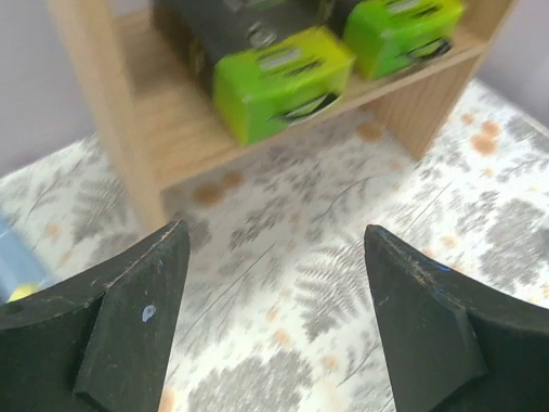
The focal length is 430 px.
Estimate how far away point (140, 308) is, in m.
0.100
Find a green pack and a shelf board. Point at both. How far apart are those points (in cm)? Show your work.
Green pack: pixel (272, 68), depth ≈ 31.9 cm
Shelf board: pixel (187, 140), depth ≈ 33.8 cm
Offset across the image ≈ 8.5 cm
Depth offset = 33.8 - 31.9 = 1.9 cm
Distance = sqrt(offset across the image^2 + depth offset^2) = sqrt(8.5^2 + 1.9^2) = 8.7 cm
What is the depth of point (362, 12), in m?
0.368
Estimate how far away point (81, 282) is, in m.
0.091
